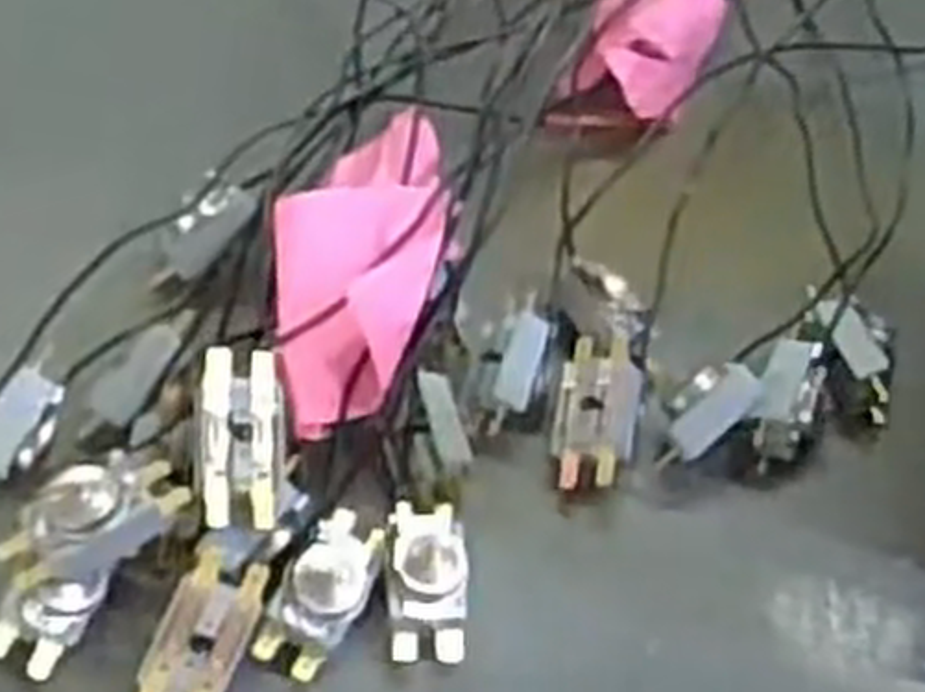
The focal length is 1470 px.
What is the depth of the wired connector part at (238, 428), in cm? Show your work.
Edges: (243, 344), (250, 534)
True span ≈ 6.5 cm
Span in pixels = sqrt((250 - 243)^2 + (534 - 344)^2) = 190 px
Distance from the camera = focal length * true span / span in pixels = 1470 * 6.5 / 190 = 50.3 cm
